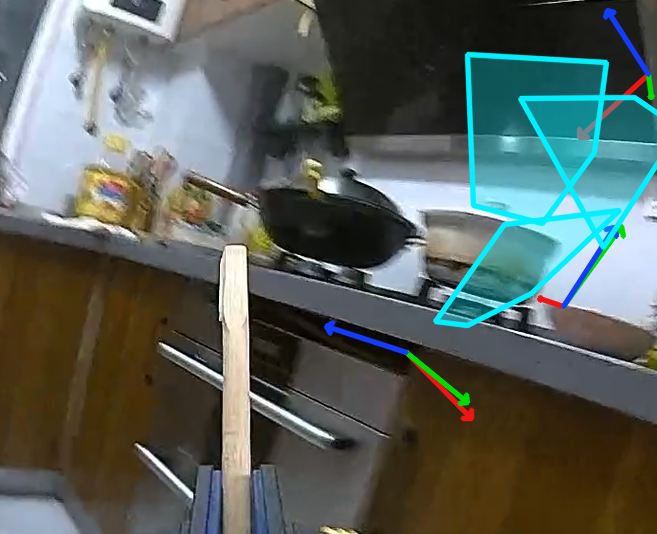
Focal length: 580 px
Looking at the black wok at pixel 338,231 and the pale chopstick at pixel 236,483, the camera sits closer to the pale chopstick.
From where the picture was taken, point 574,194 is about 119 cm away.
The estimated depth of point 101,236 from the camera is 143 cm.
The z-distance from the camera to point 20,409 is 137 cm.
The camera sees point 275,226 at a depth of 123 cm.
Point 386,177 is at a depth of 161 cm.
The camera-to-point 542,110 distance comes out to 116 cm.
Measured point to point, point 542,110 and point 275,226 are 63 cm apart.
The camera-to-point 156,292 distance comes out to 123 cm.
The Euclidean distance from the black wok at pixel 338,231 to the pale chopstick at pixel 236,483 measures 108 cm.
